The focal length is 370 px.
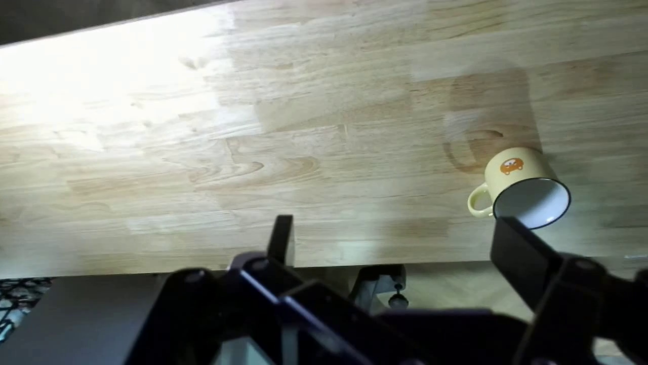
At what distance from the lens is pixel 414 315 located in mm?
96

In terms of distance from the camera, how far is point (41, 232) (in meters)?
0.812

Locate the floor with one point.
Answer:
(455,287)

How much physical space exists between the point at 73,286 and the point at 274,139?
0.815 metres

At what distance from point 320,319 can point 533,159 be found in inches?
20.37

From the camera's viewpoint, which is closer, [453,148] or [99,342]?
[453,148]

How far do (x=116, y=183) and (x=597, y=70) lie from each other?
0.775 m

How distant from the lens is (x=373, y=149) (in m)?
0.577

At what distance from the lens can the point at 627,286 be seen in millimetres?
112

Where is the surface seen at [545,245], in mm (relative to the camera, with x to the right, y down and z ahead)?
(77, 21, 130)

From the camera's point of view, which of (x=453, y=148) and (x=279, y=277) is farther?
(x=453, y=148)

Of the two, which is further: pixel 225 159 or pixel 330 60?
pixel 225 159

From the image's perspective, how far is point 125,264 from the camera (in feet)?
2.787

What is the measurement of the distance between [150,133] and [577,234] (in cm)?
73.9

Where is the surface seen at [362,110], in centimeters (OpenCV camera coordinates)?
(5.3, -10.8, 53.9)

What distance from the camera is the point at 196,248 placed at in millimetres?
782

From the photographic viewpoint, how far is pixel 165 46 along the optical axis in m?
0.511

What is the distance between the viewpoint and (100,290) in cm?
99.1
